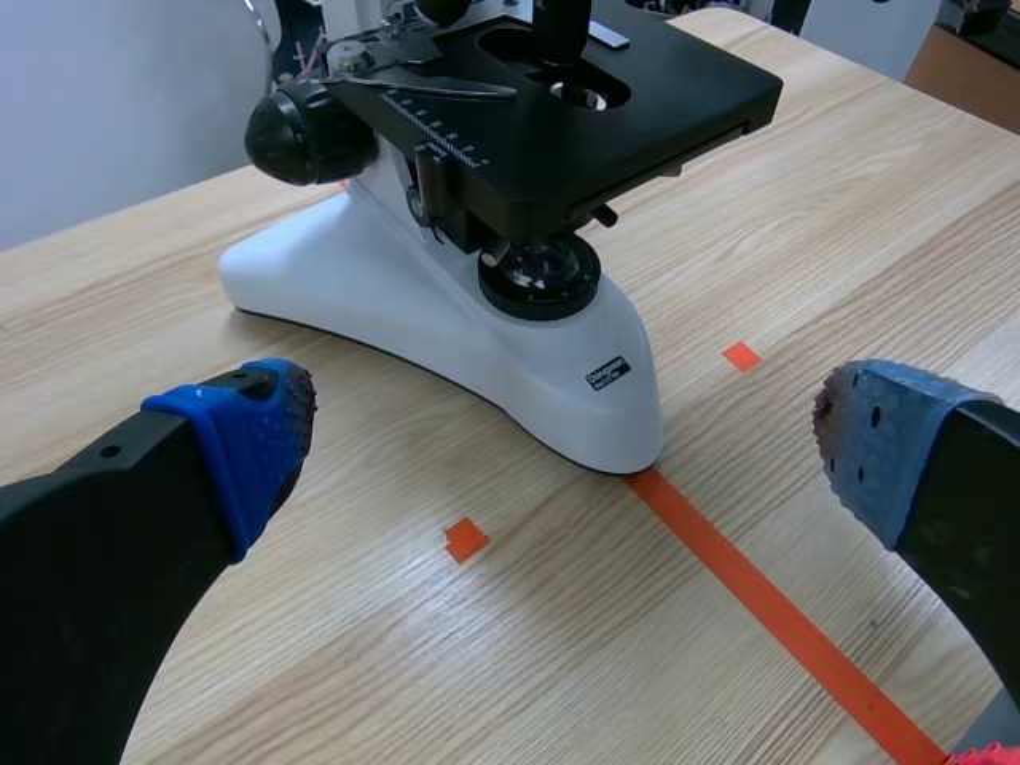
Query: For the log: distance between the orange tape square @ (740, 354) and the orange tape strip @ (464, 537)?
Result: Roughly 216 mm
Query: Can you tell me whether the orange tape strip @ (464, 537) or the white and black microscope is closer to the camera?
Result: The white and black microscope
